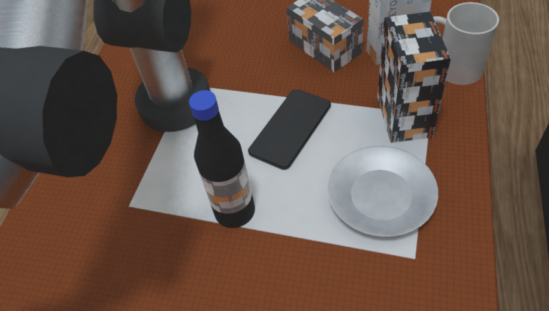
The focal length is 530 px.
Who's farther from the camera here, the box seen at <412, 76> or the point at <17, 187>? I think the box seen at <412, 76>.
Who's farther from the camera here, the plate seen at <382, 190> or the bottle seen at <221, 164>? I think the plate.
Who's farther from the camera here, the mug seen at <467, 44> or the point at <393, 234>? I think the mug seen at <467, 44>.
Is the point at <17, 300> or is the point at <181, 126> the farther one from the camera? I think the point at <181, 126>.
The point at <419, 214>: less than 0.4 metres from camera? No.
